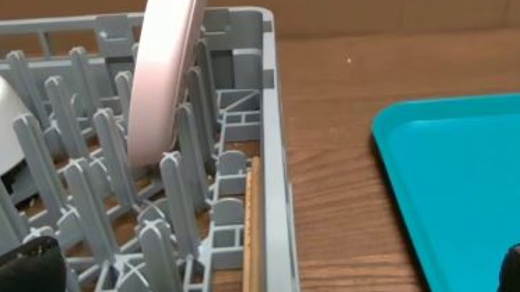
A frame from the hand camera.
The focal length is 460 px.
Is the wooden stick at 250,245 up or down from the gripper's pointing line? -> It's down.
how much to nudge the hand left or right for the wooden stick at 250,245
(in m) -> Looks like 0.020 meters to the left.
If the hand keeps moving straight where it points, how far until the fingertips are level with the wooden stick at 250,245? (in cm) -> The wooden stick at 250,245 is 13.6 centimeters ahead.
